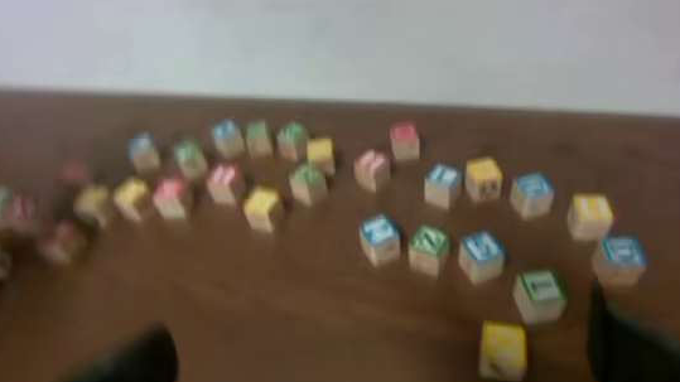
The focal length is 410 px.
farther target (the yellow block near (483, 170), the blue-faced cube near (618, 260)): The yellow block
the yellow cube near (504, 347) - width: 1.3 in
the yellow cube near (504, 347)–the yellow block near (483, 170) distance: 7.8 in
